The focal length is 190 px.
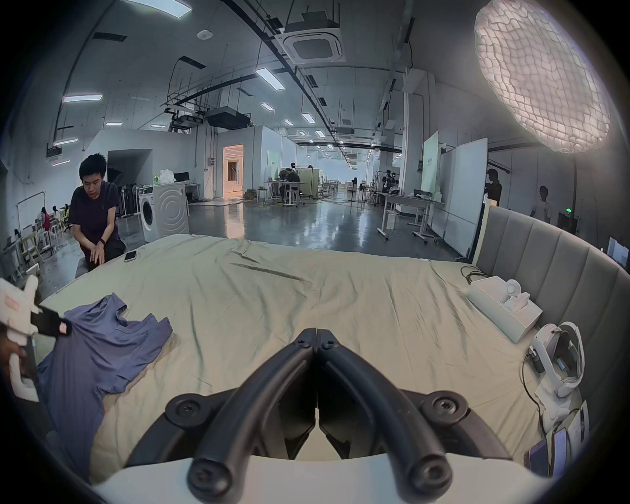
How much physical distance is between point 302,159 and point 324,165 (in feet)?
3.15

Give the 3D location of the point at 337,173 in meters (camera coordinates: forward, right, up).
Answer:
(6.617, 0.853, 2.969)

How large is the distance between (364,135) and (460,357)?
8031 millimetres

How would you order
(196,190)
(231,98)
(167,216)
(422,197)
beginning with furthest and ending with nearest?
(196,190)
(231,98)
(422,197)
(167,216)

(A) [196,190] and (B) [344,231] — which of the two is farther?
(A) [196,190]

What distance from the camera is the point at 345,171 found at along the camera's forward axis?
6533 mm

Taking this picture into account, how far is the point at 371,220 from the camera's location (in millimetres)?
4210

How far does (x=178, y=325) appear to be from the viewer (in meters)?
0.37

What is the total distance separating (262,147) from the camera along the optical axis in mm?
6311

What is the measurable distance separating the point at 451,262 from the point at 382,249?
5.508ft

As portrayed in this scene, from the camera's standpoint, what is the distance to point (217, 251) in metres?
0.83

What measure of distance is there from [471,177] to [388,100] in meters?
5.29

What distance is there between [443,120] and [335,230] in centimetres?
563.9

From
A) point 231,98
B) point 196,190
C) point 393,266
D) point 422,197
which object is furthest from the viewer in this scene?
point 196,190

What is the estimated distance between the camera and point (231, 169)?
6.96m

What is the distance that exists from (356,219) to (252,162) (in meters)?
4.91

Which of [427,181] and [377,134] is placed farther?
[377,134]

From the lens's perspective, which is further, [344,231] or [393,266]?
[344,231]

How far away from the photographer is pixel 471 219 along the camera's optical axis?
2036 mm

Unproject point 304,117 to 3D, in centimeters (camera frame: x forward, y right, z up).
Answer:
(625.0, -40.8, 541.8)

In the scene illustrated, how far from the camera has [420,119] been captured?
424.1 cm

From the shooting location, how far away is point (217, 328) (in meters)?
0.39

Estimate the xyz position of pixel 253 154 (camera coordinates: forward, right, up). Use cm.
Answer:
(641.3, -237.6, 380.0)
